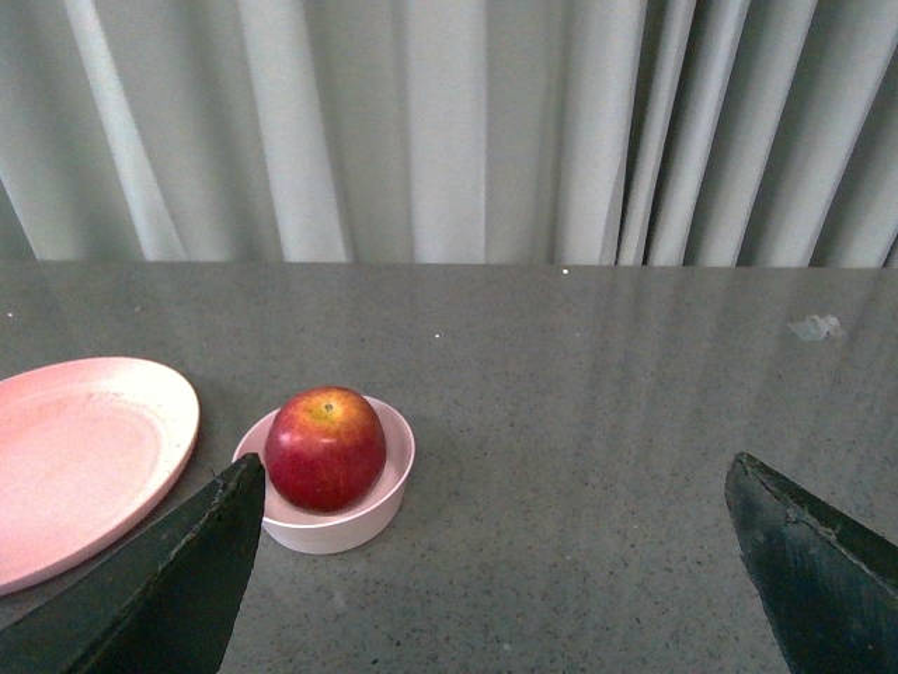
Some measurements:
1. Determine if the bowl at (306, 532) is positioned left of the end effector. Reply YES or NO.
YES
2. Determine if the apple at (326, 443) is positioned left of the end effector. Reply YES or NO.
YES
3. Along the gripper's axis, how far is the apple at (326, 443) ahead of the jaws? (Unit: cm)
19 cm
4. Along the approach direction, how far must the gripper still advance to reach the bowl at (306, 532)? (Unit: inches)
6 in
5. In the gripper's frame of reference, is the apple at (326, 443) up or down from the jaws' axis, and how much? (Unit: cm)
15 cm down
